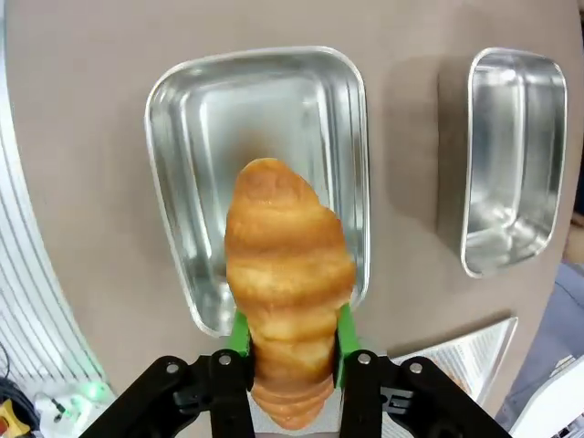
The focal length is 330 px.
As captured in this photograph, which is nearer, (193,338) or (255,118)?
(255,118)

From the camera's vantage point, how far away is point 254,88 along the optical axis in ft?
0.708

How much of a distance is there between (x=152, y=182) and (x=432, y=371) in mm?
223

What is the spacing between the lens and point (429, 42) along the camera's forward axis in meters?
0.227

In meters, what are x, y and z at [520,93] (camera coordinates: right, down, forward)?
(0.219, -0.127, 0.247)

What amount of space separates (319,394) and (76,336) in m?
0.482

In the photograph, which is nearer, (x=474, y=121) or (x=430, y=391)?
(x=430, y=391)

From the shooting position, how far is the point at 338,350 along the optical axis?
0.117m

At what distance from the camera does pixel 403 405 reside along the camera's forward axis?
0.303 ft

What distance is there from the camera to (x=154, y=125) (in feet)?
0.559

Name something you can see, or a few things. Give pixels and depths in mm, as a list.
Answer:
- croissant [287,287]: 112 mm

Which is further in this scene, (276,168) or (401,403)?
(276,168)

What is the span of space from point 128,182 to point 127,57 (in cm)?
9.6

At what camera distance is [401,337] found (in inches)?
13.34

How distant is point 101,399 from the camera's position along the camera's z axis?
469 millimetres

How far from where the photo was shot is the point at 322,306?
117 millimetres

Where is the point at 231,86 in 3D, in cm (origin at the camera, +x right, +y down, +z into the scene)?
(-4.2, -9.6, 21.1)

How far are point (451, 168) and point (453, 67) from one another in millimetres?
81
